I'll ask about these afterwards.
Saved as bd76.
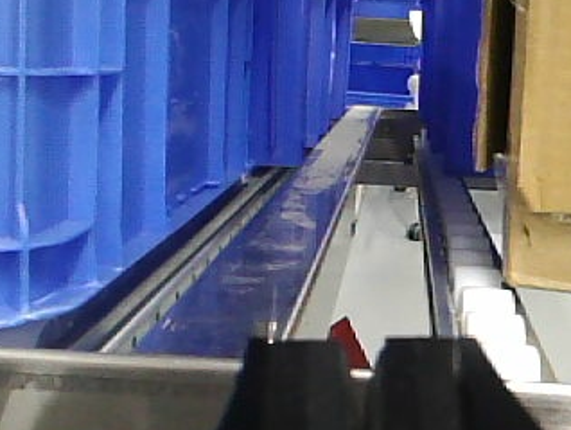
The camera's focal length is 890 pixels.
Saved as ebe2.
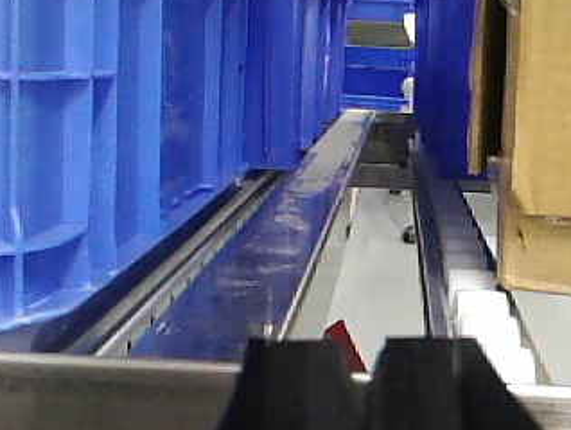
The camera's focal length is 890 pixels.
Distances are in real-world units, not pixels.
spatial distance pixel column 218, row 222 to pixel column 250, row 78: 19.7 centimetres
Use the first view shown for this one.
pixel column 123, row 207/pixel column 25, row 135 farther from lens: Pixel column 123, row 207
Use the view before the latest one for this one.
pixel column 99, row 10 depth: 31.7 centimetres
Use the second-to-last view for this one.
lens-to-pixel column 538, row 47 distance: 36.0 centimetres
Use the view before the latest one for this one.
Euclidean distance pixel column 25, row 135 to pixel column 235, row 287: 11.8 centimetres
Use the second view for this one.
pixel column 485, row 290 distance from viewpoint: 39.1 centimetres
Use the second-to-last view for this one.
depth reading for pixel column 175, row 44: 43.9 centimetres
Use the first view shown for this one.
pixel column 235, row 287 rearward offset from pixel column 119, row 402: 16.1 centimetres
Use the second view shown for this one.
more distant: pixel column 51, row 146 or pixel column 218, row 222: Pixel column 218, row 222
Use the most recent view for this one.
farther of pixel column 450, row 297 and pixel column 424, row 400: Pixel column 450, row 297
